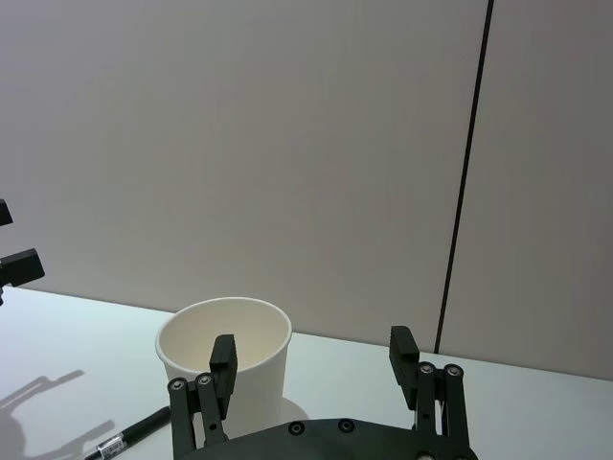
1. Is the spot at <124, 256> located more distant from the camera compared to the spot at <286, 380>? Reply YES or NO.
YES
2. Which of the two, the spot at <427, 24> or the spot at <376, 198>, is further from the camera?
the spot at <376, 198>
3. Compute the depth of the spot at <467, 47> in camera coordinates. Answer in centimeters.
about 29.9 cm
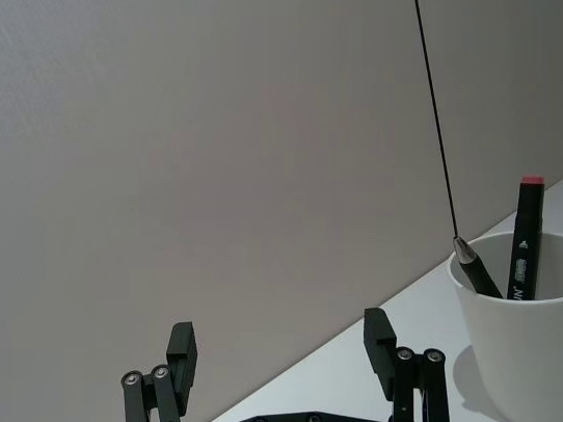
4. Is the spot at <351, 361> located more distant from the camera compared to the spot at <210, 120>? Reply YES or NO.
YES
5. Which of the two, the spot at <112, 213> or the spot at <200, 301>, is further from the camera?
the spot at <200, 301>
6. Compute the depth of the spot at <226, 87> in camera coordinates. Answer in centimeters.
about 32.3 cm
